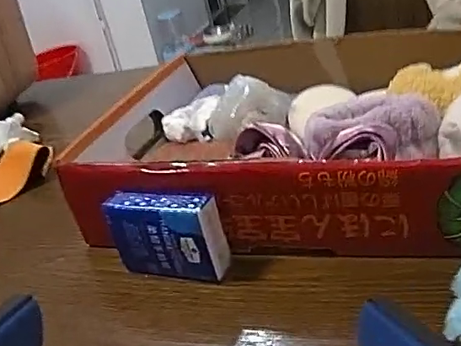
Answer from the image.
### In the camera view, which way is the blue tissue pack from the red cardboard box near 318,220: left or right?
left

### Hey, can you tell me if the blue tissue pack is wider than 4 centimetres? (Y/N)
Y

